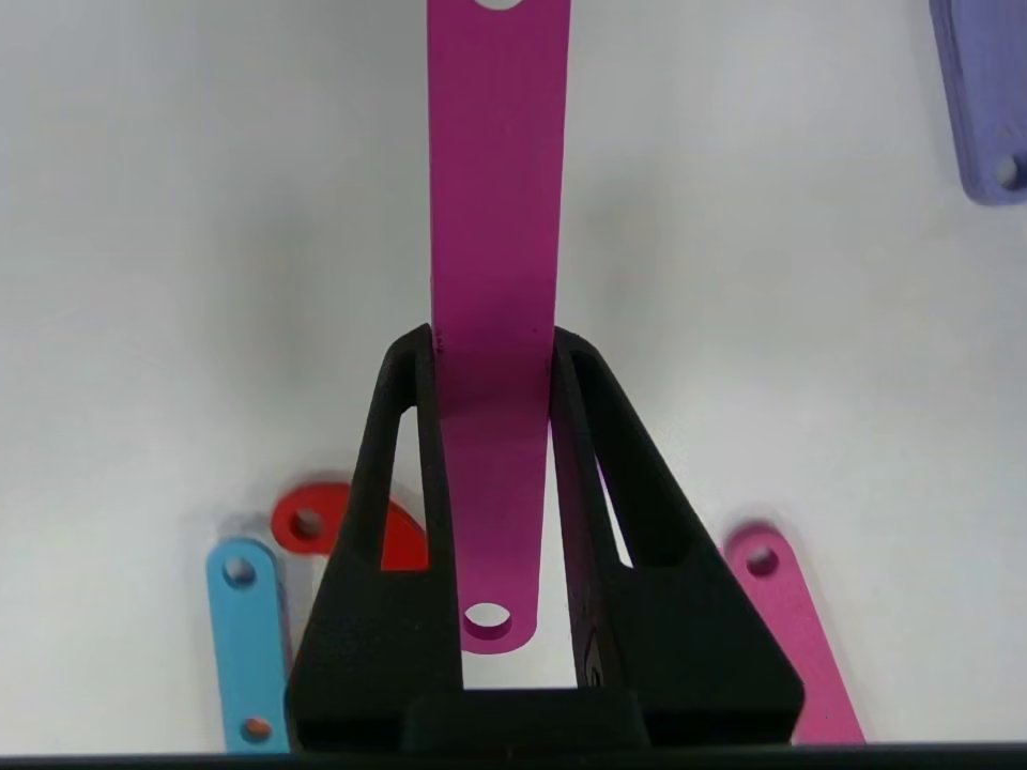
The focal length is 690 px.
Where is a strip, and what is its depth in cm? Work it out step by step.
Pixel: (499, 214)
Edges: (432, 327), (553, 327)
Span in the image = 553 - 432 = 121 px
Actual span ≈ 2.1 cm
Depth = focal length × actual span / span in the image = 690 × 2.1 / 121 = 12.0 cm
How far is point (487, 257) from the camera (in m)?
0.116
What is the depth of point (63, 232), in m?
0.195
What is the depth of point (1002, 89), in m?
0.172
